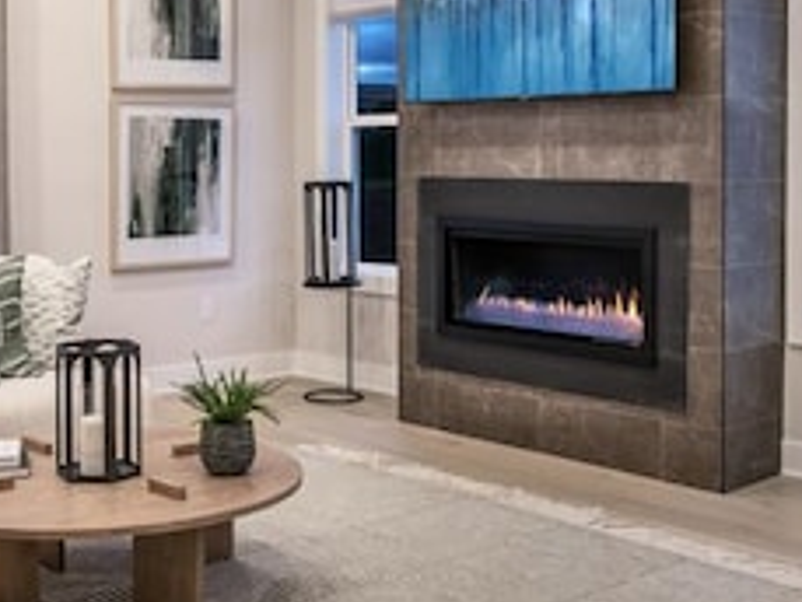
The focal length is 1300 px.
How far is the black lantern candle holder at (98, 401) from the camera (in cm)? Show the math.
Edges: (99, 337), (98, 482)
True size ~ 39.7 cm
Size in pixels = sqrt((99 - 98)**2 + (482 - 337)**2) = 145 px
Depth = focal length * true size / size in pixels = 1300 * 39.7 / 145 = 355.9 cm
